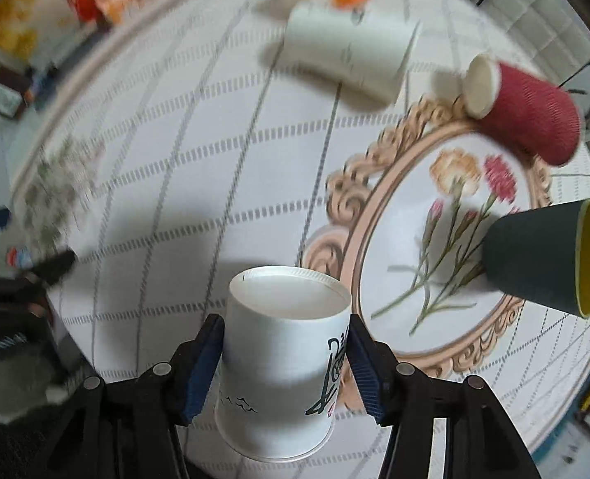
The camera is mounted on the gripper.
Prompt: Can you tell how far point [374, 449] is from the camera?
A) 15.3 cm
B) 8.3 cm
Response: A)

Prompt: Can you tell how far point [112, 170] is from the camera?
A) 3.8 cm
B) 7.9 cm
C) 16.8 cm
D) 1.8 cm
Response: C)

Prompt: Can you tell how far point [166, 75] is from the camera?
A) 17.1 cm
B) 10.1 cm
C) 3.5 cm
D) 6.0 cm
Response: A)

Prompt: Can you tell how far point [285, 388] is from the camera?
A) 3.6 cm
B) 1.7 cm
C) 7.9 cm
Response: C)

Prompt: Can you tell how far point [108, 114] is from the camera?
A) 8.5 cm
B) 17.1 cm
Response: B)

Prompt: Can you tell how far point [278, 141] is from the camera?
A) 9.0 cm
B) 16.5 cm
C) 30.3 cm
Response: B)

